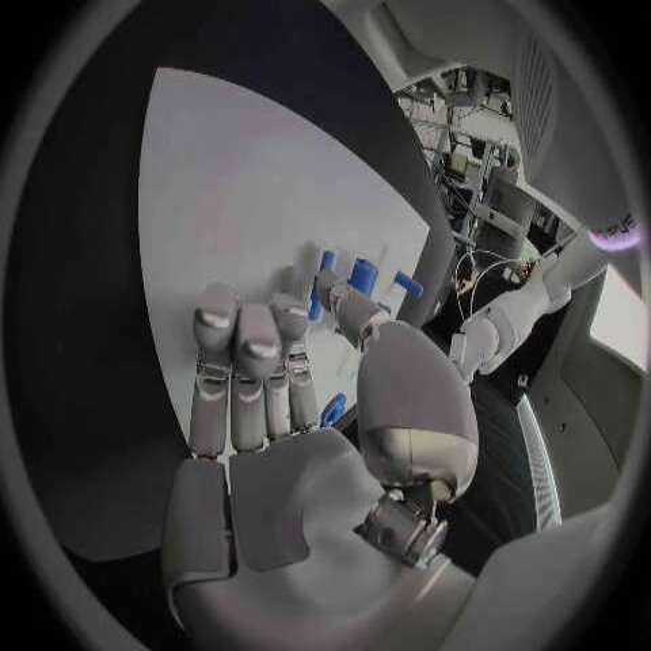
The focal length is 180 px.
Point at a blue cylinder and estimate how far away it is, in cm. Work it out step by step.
Pixel: (365, 274)
Endpoints: (351, 272), (374, 280)
Size in the image = √((374 − 351)² + (280 − 272)²) = 24 px
Physical size ≈ 2.1 cm
Distance = focal length × physical size / size in the image = 180 × 2.1 / 24 = 15.8 cm
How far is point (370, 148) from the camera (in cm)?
12.5
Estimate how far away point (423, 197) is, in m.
0.225
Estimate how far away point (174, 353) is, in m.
0.095
